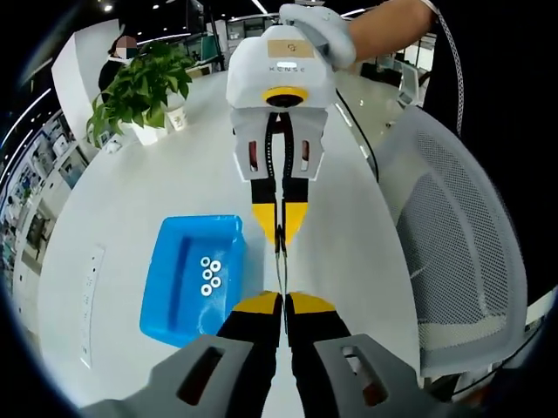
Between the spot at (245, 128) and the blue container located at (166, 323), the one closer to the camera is the spot at (245, 128).
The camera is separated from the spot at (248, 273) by 23 centimeters.
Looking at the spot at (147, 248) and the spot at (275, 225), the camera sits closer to the spot at (275, 225).
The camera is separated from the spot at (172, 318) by 18 centimeters.
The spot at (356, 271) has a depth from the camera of 22 centimeters.
